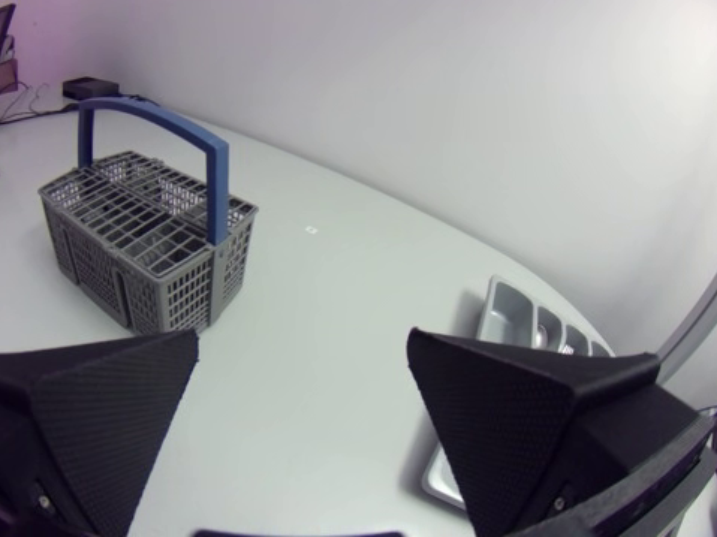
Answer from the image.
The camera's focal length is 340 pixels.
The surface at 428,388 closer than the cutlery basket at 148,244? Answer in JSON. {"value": true}
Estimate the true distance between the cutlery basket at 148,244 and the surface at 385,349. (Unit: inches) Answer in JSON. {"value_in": 11.4}
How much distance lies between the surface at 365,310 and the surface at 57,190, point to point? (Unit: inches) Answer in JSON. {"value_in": 16.1}
